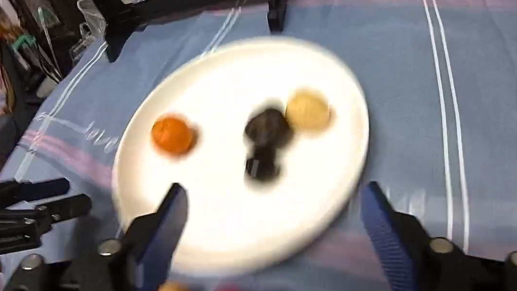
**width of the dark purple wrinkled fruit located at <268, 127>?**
3.6 cm.

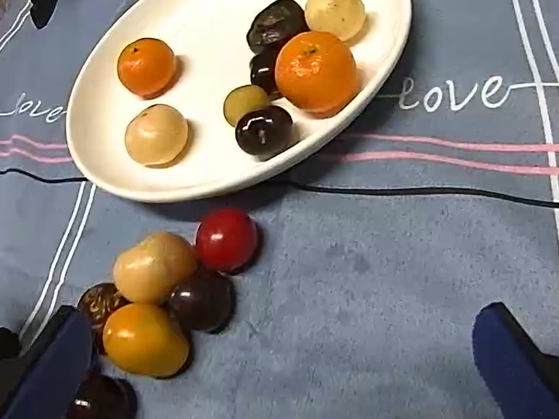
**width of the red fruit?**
3.2 cm.

